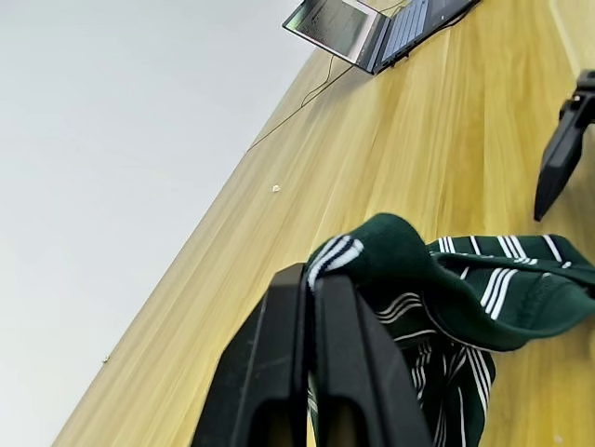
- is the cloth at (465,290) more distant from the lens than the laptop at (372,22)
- no
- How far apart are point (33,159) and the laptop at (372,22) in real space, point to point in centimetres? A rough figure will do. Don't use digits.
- seventy-seven centimetres
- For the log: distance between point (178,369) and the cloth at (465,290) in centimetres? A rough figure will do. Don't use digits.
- forty-three centimetres
